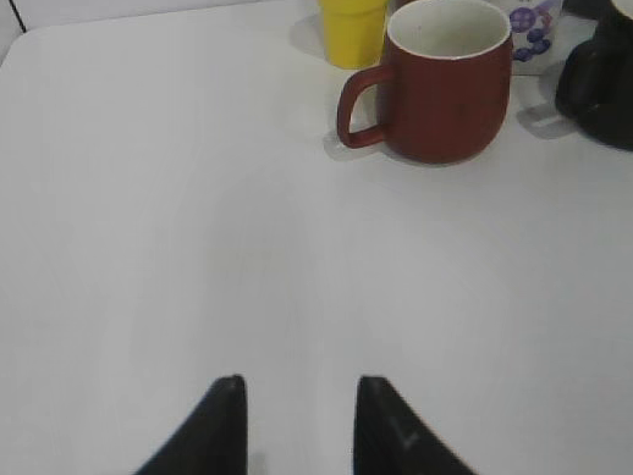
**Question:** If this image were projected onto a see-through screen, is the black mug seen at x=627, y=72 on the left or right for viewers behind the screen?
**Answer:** left

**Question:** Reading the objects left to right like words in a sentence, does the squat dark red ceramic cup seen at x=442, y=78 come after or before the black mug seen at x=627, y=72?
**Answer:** before

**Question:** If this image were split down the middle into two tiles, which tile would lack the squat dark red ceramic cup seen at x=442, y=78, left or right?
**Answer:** left

